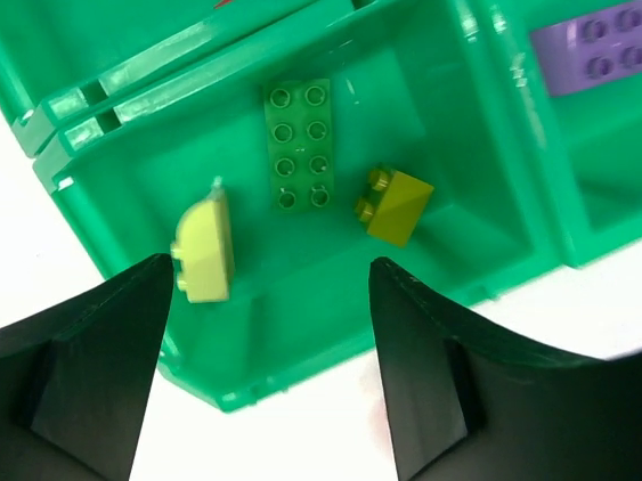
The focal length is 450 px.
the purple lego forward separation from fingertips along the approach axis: 3.8 in
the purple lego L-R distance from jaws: Right: 5.6 in
